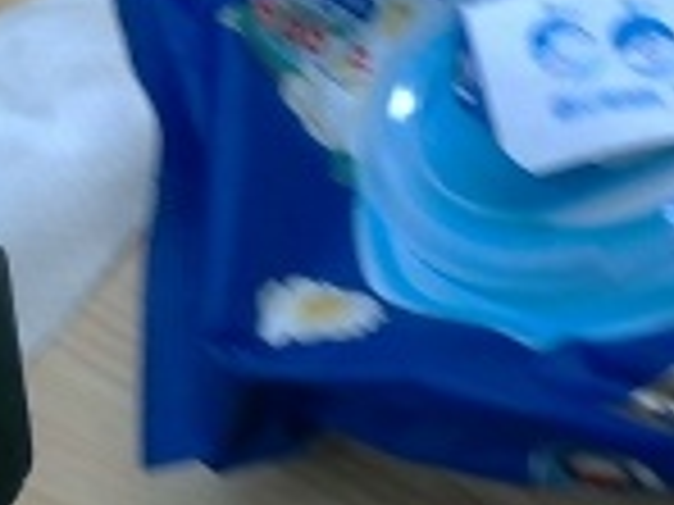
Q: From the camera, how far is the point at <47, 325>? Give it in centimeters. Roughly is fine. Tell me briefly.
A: Close to 22 cm.
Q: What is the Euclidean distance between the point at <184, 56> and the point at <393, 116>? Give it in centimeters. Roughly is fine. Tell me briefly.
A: Close to 5 cm.
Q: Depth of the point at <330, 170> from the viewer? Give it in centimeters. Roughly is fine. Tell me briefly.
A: Estimated at 19 cm.
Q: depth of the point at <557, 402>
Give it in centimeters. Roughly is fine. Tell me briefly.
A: It's about 15 cm away.
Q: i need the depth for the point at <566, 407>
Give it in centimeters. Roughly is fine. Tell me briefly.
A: 15 cm.
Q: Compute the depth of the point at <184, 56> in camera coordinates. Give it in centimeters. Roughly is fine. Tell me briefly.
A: Roughly 20 cm from the viewpoint.
